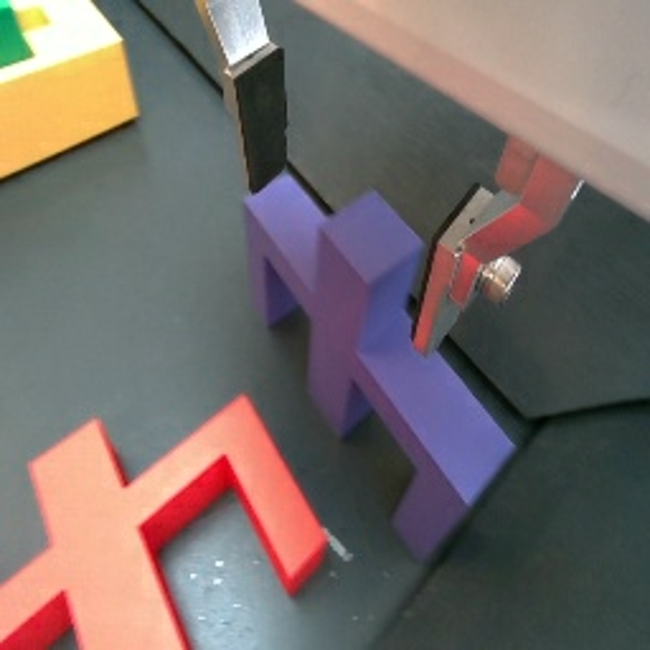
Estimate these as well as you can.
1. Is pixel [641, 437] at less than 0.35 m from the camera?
yep
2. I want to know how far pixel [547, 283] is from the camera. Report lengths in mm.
roughly 228 mm
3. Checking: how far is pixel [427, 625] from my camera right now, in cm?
roughly 16.9 cm
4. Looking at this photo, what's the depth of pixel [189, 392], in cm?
roughly 23.3 cm
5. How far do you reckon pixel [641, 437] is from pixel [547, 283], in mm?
roughly 74 mm
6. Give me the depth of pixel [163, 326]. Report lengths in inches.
roughly 10.0 in
